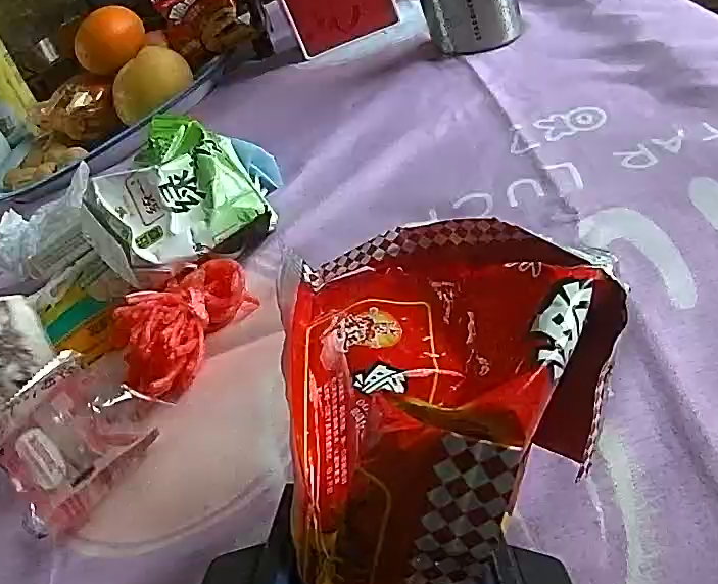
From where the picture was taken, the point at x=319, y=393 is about 118 millimetres away.
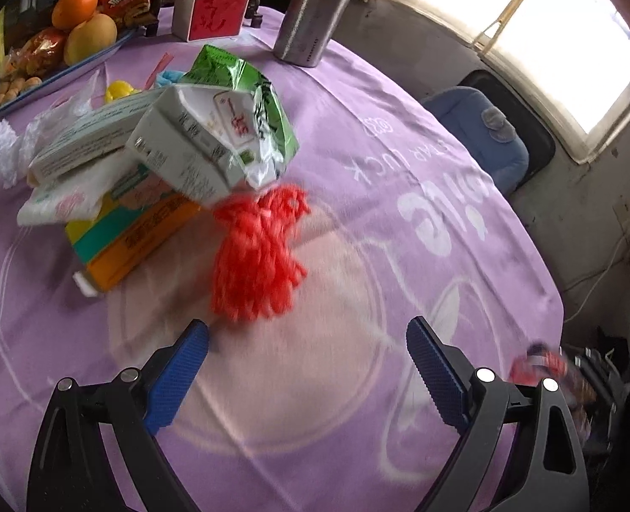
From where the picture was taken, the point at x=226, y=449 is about 90 millimetres away.
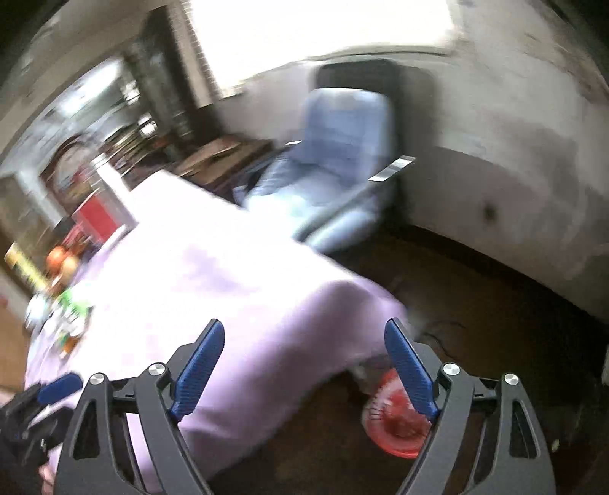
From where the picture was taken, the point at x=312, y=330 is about 173 millimetres away.
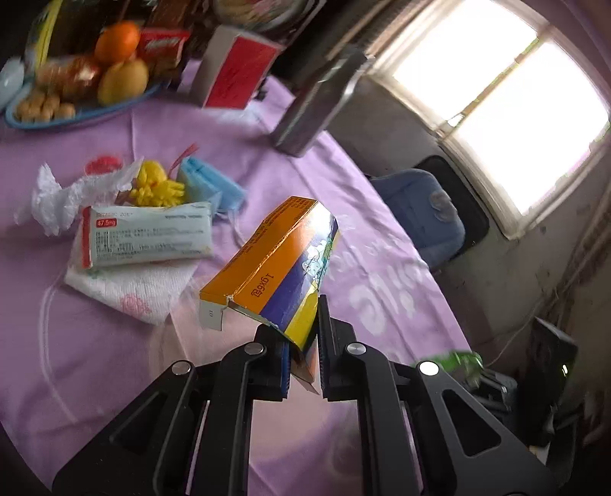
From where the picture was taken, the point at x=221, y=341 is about 159 millimetres away.
